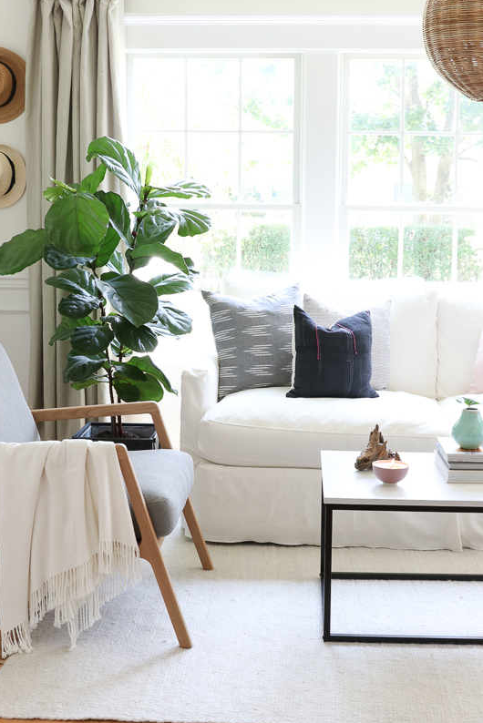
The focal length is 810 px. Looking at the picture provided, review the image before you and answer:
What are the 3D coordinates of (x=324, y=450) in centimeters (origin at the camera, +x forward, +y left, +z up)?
(306, -31, -33)

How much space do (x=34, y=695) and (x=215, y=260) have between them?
260 centimetres

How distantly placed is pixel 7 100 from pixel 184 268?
1.53m

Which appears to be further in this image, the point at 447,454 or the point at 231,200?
the point at 231,200

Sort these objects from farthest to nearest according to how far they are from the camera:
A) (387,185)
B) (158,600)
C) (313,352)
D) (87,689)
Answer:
(387,185) → (313,352) → (158,600) → (87,689)

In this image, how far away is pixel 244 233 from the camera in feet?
14.1

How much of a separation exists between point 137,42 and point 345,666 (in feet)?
10.4

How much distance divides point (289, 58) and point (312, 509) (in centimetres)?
236

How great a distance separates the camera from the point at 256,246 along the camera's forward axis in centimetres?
431

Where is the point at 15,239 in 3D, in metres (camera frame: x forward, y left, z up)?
(3.07, 0.85, 0.46)

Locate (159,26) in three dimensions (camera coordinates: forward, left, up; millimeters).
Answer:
(4104, 416, 1690)

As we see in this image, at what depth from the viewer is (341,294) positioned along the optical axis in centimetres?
385

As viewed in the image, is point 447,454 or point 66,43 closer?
point 447,454

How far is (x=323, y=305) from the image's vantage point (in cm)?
365

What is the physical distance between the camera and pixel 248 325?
3612 millimetres

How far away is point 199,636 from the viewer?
2492mm

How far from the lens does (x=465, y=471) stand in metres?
2.55

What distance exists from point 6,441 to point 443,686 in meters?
1.51

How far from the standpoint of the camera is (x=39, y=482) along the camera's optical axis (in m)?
2.36

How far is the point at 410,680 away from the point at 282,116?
294cm

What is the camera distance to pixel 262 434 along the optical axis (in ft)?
10.3

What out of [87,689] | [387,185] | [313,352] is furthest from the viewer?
[387,185]

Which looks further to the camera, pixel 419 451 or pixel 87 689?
pixel 419 451
